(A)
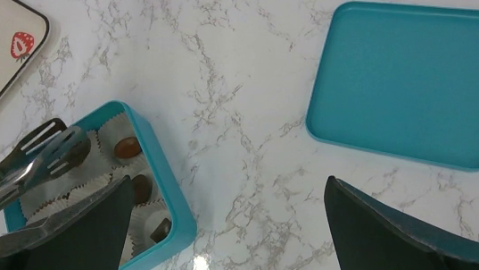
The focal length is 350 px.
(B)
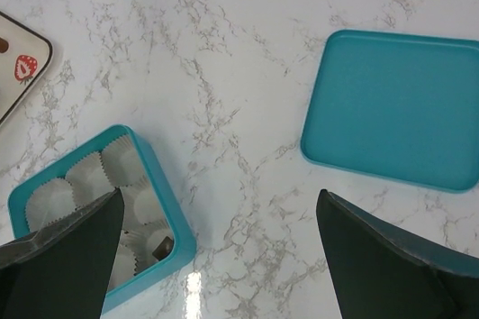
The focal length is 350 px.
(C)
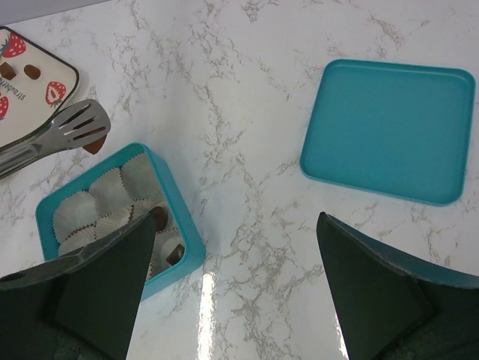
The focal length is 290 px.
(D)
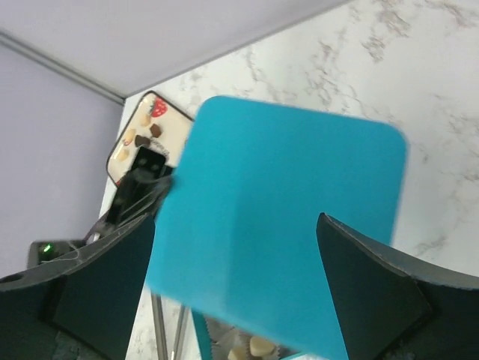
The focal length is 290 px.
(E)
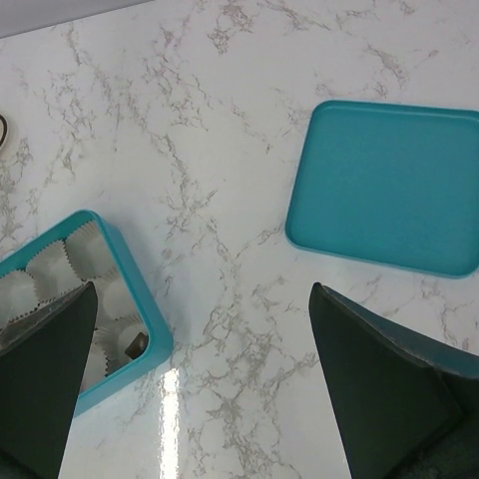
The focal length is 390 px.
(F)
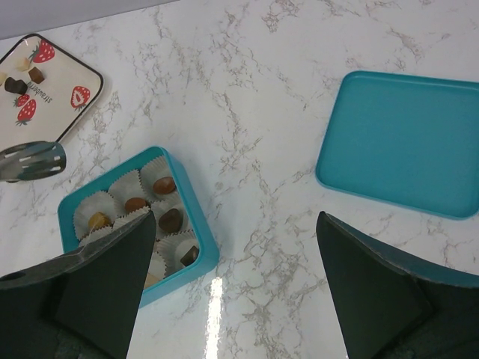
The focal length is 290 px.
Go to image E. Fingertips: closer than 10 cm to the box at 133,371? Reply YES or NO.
NO

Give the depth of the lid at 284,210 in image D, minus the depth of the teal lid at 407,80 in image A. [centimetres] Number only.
-16.3

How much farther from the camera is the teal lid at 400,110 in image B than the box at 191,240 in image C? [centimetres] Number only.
5.8

